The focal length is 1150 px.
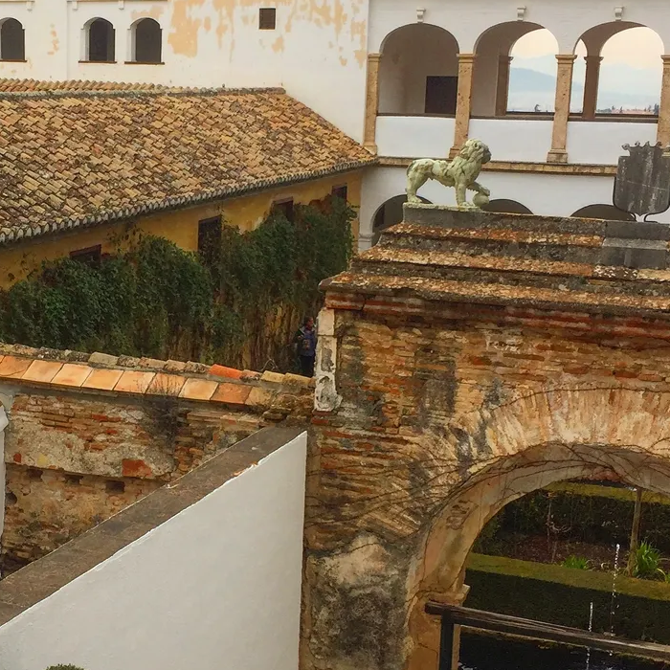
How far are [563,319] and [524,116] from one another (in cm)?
1690

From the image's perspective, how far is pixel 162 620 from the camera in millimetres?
5804

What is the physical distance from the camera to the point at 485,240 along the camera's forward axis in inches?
283

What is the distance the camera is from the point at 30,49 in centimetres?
2568

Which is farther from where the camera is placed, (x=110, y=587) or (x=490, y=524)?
(x=490, y=524)

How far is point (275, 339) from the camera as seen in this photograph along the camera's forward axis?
18.4 m

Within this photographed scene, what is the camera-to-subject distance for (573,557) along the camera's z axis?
1513cm

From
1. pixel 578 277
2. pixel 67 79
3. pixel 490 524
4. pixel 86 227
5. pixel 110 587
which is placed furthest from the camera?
pixel 67 79

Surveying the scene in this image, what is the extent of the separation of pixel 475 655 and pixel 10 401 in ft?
23.3

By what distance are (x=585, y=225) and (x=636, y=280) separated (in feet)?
3.54

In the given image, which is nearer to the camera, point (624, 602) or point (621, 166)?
point (621, 166)

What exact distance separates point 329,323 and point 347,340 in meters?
0.15

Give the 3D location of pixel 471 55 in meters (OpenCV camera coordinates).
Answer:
(2.65, -5.43, 22.47)

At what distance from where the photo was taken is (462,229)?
7486mm

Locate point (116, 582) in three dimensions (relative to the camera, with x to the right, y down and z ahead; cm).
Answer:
(-103, 116, 539)

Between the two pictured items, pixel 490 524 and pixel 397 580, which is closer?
pixel 397 580

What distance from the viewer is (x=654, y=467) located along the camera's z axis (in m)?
7.11

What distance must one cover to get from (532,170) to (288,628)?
633 inches

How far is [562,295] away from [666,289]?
0.57 m

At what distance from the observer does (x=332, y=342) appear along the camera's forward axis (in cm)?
702

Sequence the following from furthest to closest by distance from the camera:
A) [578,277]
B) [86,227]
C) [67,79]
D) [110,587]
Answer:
1. [67,79]
2. [86,227]
3. [578,277]
4. [110,587]

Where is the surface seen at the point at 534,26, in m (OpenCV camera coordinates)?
(3.98, -6.15, 23.07)

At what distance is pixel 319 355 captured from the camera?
705 centimetres
